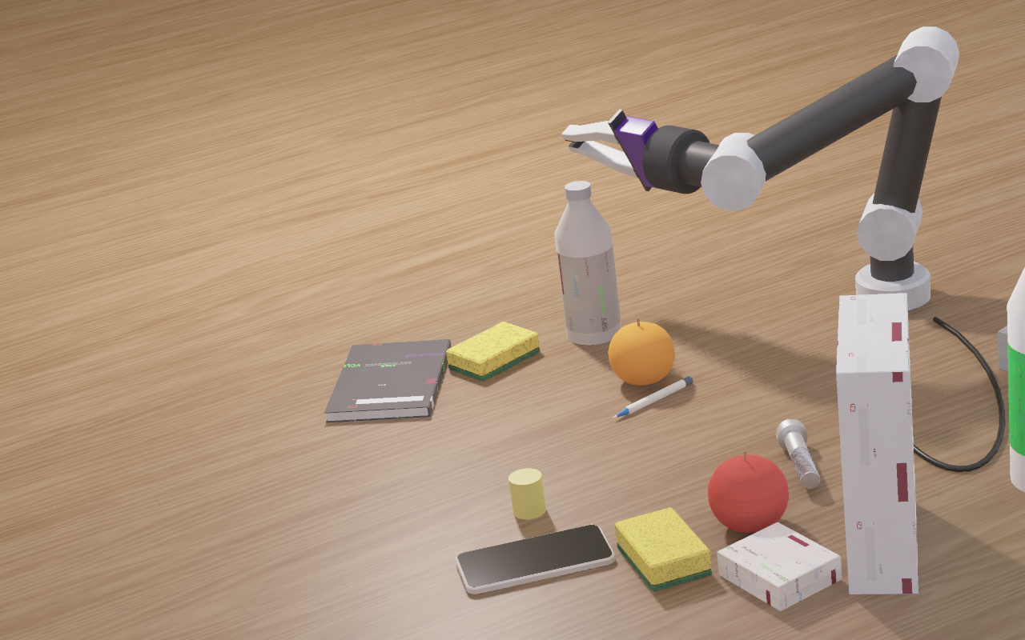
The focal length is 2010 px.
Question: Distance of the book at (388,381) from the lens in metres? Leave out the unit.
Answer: 2.31

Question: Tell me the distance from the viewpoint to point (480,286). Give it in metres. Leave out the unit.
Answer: 2.56

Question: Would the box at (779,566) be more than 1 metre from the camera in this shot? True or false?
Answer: true

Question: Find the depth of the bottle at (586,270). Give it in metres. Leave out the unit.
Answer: 2.32

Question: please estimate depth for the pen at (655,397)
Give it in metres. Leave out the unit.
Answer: 2.21

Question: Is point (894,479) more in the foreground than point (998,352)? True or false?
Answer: true

